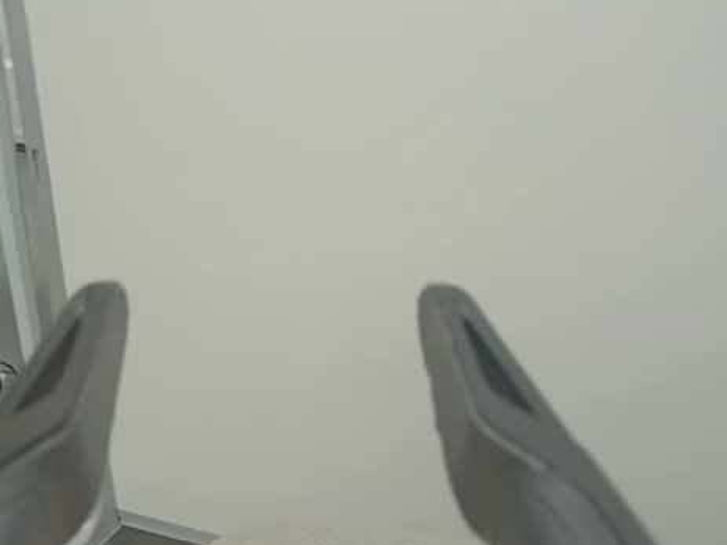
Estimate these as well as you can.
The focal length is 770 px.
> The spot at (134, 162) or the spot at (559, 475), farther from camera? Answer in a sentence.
Given the spot at (134, 162) and the spot at (559, 475), the farther one from the lens is the spot at (134, 162).
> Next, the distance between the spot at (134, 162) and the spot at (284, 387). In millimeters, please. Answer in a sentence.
Taking depth into account, the spot at (134, 162) and the spot at (284, 387) are 269 millimetres apart.
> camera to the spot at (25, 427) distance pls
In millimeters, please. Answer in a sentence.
The spot at (25, 427) lies at roughly 75 millimetres from the camera.
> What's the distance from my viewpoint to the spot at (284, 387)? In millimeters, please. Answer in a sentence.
The spot at (284, 387) appears at a camera distance of 775 millimetres.
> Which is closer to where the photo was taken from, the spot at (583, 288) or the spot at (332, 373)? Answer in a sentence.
Measured from the camera, the closer of the spot at (583, 288) and the spot at (332, 373) is the spot at (583, 288).
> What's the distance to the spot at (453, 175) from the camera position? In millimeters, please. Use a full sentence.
The camera's distance to the spot at (453, 175) comes out to 637 millimetres.
